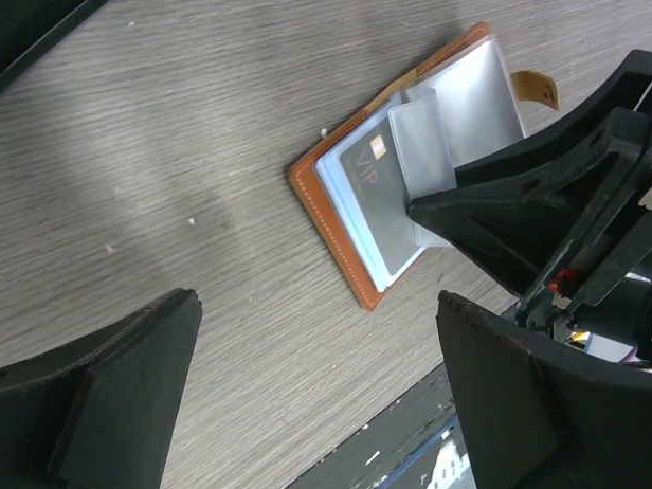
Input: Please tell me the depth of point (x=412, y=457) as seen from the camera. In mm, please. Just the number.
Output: 314
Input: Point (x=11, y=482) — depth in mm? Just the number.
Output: 61
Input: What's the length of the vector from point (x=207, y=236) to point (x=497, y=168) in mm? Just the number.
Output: 153
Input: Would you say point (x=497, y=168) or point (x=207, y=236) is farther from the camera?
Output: point (x=497, y=168)
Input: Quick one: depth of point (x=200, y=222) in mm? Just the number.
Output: 184
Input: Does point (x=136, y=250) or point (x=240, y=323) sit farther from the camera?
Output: point (x=240, y=323)
